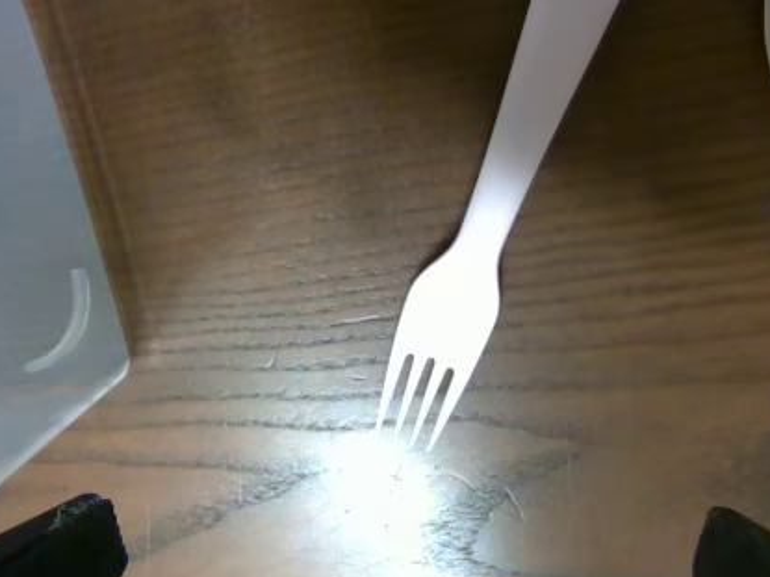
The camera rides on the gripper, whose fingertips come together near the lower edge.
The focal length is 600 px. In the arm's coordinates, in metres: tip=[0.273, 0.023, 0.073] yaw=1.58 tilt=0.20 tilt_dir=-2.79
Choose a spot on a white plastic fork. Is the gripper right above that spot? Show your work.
White plastic fork: at (451, 305)
Where the gripper would land: (420, 379)
Error right in the picture ≈ 0.009 m
Error up in the picture ≈ 0.024 m
Picture right, in the arm's axes = (cos(yaw), sin(yaw)) = (cos(1.58), sin(1.58)) = (-0.009, 1.000)
Picture up, in the arm's axes = (-sin(yaw), cos(yaw)) = (-1.000, -0.009)
Move = error right · picture right + error up · picture up = 0.009 · (-0.009, 1.000) + 0.024 · (-1.000, -0.009) = (-0.024, 0.009) m
Goal = tip + move = (0.273, 0.023) + (-0.024, 0.009) = (0.249, 0.032) m
Length of the move = √((-0.024)² + 0.009²) = 0.026 m
Lined up (within 0.02 m)? 0.026 ≥ 0.02, so no
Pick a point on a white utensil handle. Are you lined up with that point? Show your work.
White utensil handle: at (539, 112)
Where the gripper would land: (420, 379)
Error right in the picture ≈ 0.030 m
Error up in the picture ≈ 0.074 m
Picture right, in the arm's axes = (cos(yaw), sin(yaw)) = (cos(1.58), sin(1.58)) = (-0.009, 1.000)
Picture up, in the arm's axes = (-sin(yaw), cos(yaw)) = (-1.000, -0.009)
Move = error right · picture right + error up · picture up = 0.030 · (-0.009, 1.000) + 0.074 · (-1.000, -0.009) = (-0.074, 0.029) m
Goal = tip + move = (0.273, 0.023) + (-0.074, 0.029) = (0.199, 0.052) m
Length of the move = √((-0.074)² + 0.029²) = 0.079 m
Lined up (within 0.02 m)? 0.079 ≥ 0.02, so no
